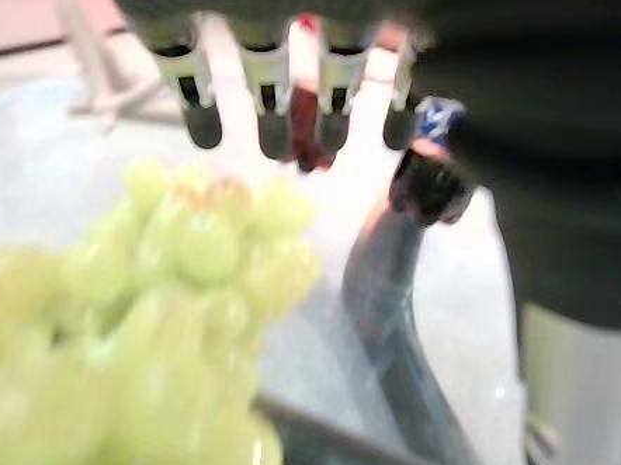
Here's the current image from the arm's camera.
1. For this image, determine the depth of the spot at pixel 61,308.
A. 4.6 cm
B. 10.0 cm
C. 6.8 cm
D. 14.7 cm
B
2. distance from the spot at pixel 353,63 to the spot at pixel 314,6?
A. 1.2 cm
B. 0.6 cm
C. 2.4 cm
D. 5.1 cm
D
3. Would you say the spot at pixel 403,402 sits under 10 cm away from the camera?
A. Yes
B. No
B
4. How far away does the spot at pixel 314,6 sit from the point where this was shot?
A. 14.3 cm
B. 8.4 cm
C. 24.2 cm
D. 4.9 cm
B
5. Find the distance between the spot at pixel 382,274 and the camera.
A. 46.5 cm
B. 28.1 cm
B
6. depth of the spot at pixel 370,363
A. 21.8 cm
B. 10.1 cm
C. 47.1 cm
A
